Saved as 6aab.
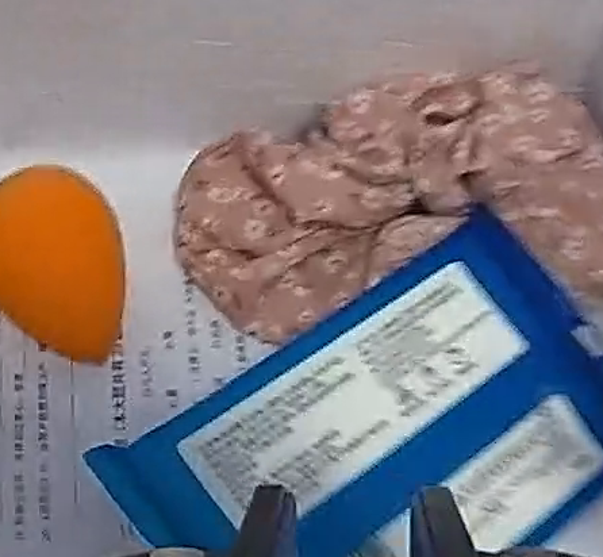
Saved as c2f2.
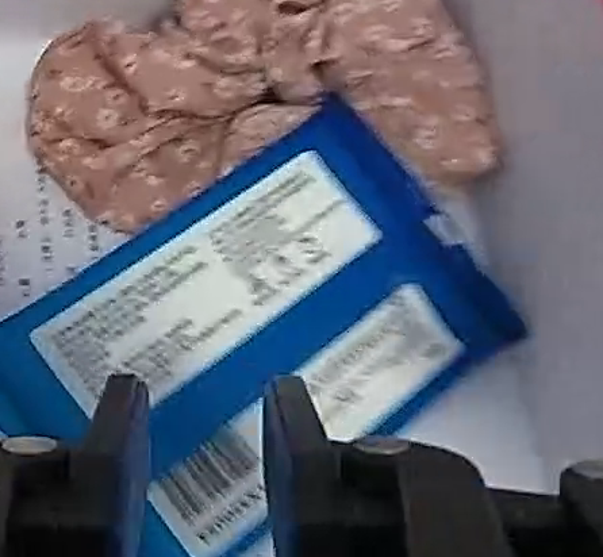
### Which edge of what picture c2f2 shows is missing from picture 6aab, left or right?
right

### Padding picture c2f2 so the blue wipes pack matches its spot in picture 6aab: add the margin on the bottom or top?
top

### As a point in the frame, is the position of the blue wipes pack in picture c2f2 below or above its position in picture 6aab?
above

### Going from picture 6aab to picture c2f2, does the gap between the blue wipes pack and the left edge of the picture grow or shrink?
shrink

